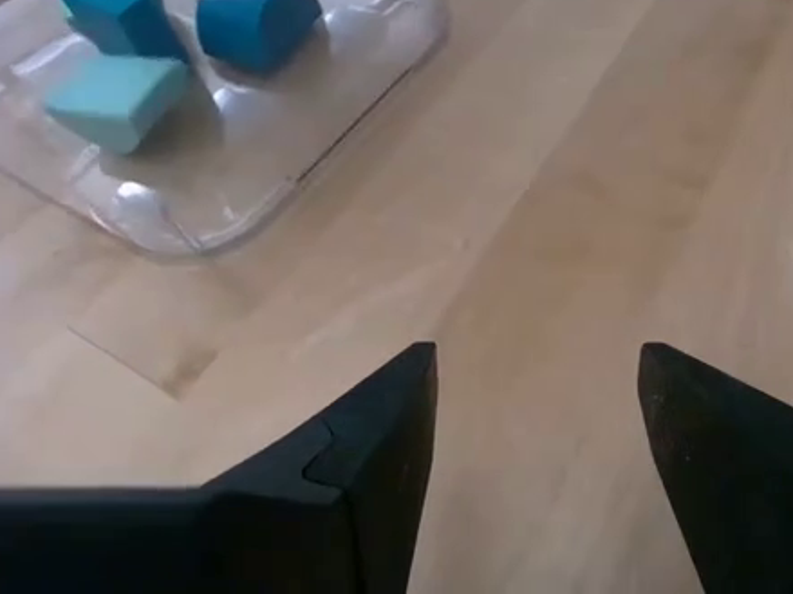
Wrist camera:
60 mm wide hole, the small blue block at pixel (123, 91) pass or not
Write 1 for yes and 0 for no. 1
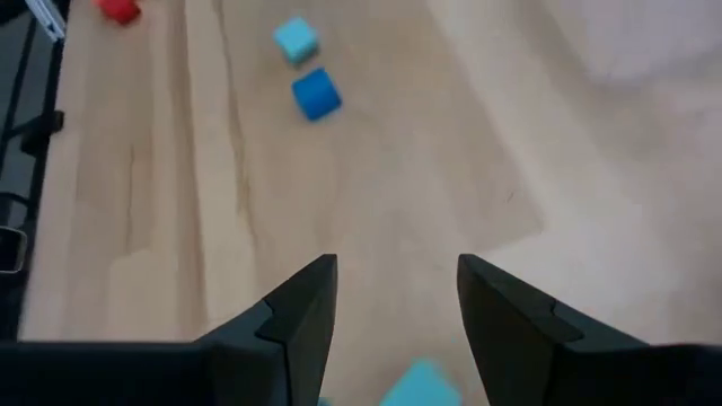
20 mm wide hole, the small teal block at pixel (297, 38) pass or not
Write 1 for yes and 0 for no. 0
